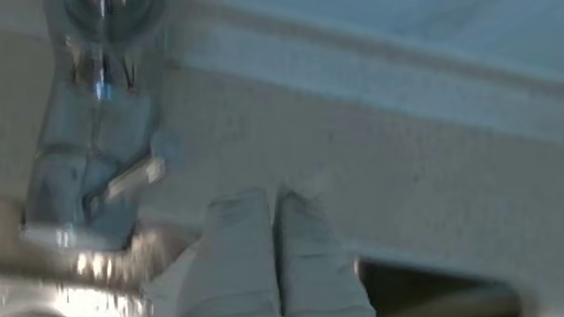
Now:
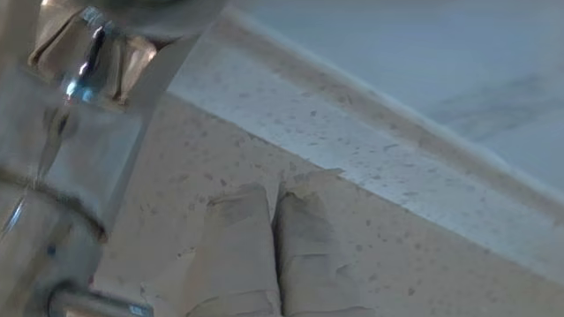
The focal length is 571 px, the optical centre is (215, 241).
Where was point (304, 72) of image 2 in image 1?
[278, 27]
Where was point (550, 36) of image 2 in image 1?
out of view
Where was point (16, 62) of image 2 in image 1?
[64, 83]
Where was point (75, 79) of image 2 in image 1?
[100, 84]
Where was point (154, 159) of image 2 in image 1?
[187, 118]
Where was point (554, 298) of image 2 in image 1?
out of view
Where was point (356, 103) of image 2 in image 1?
[325, 39]
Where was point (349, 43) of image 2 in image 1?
out of view
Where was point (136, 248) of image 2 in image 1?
[184, 184]
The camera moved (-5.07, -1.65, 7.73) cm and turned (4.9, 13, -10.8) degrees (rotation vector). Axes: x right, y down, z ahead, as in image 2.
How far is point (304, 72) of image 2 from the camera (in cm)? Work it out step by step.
Same point in image 1: (278, 27)
Lens distortion: small
Without the rotation = (278, 27) rotated by (-4.9, -13, 10.8) degrees = (182, 85)
Shift in x = 182 - 304 = -122 px
Pixels from centre = 182 - 215 = -33 px
Depth = (focal length * move right - pixels from centre * move ahead) / shift = (571 * (-5.07) - (-33) * 7.73) / (-122) = (-2894.97 - (-255.09)) / (-122) = -2639.88 / (-122) = 21.6 cm
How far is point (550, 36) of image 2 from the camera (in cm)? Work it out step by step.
Same point in image 1: out of view, so can't triangulate
Depth: about 18.3 cm
